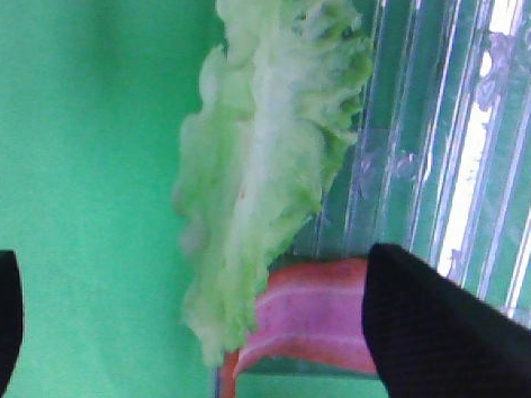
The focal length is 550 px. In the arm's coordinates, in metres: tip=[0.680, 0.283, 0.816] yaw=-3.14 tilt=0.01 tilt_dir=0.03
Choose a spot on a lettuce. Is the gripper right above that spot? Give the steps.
Lettuce: pixel (269, 136)
Going straight down, the gripper lands at: (190, 145)
Gap right in the picture ≈ 0.028 m
Gap up in the picture ≈ 0.006 m
Picture right, in the arm's axes = (cos(yaw), sin(yaw)) = (cos(-3.14), sin(-3.14)) = (-1.000, -0.002)
Picture up, in the arm's axes = (-sin(yaw), cos(yaw)) = (0.002, -1.000)
Move = gap right × picture right + gap up × picture up = 0.028 × (-1.000, -0.002) + 0.006 × (0.002, -1.000) = (-0.028, -0.006) m
Target = tip + move = (0.680, 0.283) + (-0.028, -0.006) = (0.652, 0.277) m
Distance to move = √((-0.028)² + (-0.006)²) = 0.029 m
Lined up (within 0.02 m)? 0.029 ≥ 0.02, so no
